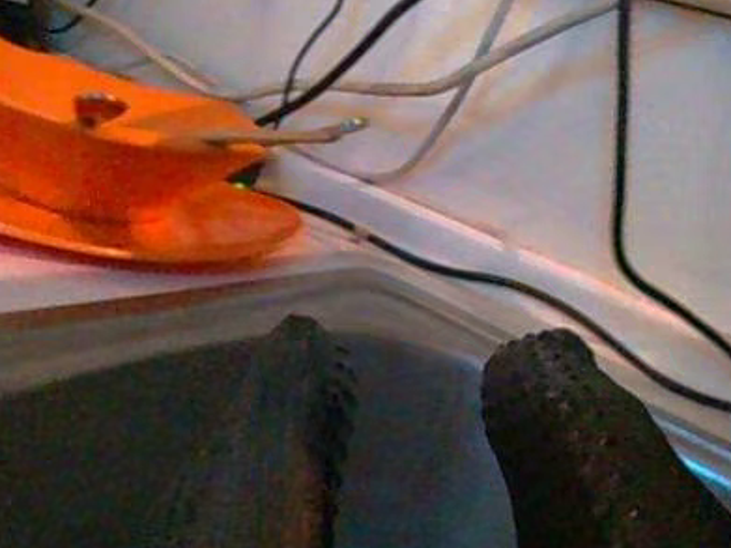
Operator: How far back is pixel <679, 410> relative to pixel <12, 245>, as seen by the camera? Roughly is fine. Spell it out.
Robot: Six centimetres
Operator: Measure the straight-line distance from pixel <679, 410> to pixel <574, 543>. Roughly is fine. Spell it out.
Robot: Thirty-six centimetres
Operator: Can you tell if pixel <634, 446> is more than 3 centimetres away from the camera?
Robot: Yep
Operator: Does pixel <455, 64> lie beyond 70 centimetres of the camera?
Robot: Nope
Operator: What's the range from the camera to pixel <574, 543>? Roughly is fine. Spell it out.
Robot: Seven centimetres
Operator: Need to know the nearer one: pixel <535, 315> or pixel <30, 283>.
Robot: Pixel <30, 283>
